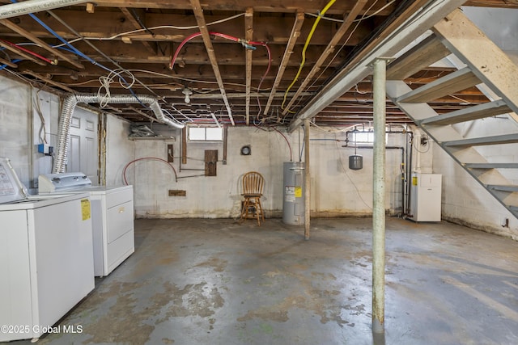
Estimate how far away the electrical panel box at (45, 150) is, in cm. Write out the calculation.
Edge pixels: (37, 147), (53, 150)
Actual size ≈ 19.7 cm
Size in pixels = √((53 − 37)² + (150 − 147)²) = 16 px
Focal length ≈ 240 px
Depth = focal length × actual size / size in pixels = 240 × 19.7 / 16 = 295.5 cm
